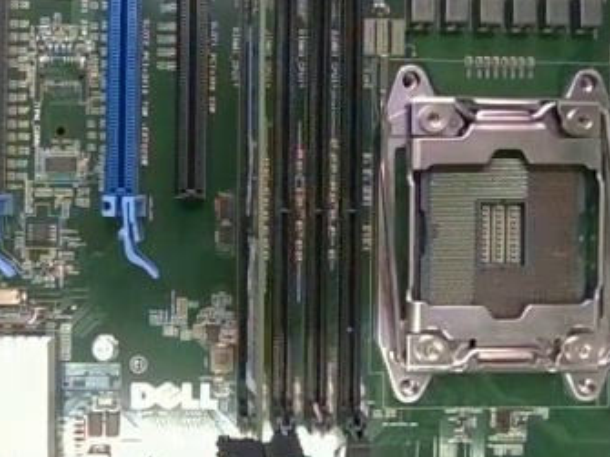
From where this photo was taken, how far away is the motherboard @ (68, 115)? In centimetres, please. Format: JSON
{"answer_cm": 21.1}
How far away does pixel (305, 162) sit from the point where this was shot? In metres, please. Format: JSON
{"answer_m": 0.220}
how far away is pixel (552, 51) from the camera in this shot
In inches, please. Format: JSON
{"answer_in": 9.1}
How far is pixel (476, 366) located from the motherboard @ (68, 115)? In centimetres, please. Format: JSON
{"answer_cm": 14.6}
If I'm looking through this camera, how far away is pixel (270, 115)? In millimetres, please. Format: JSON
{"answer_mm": 218}
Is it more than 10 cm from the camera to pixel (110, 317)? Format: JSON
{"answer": true}
